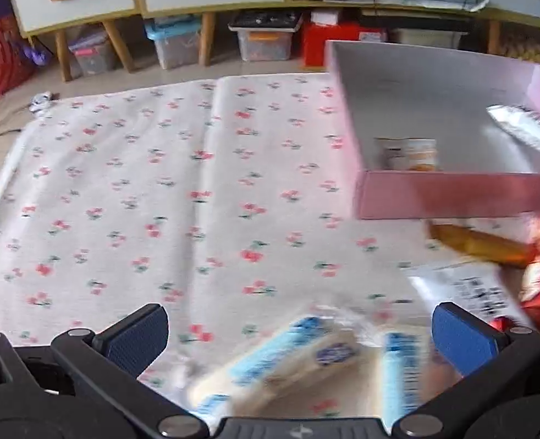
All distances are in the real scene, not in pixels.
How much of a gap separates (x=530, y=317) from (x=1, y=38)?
142.1cm

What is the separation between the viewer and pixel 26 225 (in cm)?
28.5

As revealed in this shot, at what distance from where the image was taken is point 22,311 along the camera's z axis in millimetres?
236

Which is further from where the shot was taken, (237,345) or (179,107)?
(179,107)

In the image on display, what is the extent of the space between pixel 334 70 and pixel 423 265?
18.3 centimetres

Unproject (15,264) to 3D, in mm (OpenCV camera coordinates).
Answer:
(-189, 34, 260)

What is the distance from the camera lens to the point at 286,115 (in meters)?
0.359

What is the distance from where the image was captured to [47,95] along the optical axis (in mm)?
1029

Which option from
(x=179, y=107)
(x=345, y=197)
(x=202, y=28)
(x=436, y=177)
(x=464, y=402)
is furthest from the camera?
(x=202, y=28)

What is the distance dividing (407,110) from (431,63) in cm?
7.0

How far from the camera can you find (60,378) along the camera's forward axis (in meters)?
0.085

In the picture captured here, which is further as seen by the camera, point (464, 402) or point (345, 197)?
point (345, 197)

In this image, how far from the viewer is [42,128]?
1.215ft

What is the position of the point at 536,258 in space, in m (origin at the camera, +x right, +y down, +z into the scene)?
(0.160, 0.025, 0.209)

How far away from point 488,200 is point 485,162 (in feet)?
0.241

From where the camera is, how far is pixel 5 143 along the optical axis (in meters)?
0.920

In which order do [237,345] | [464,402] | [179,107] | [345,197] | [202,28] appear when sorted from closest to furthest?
[464,402], [237,345], [345,197], [179,107], [202,28]

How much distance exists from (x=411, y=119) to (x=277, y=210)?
0.550ft

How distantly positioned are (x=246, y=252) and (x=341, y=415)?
11.8cm

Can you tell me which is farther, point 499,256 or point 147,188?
point 147,188

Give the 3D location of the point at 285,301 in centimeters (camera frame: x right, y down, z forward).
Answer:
(0.9, 4.8, 23.8)

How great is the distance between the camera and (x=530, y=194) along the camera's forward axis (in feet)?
0.839

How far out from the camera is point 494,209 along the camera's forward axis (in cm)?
26.9
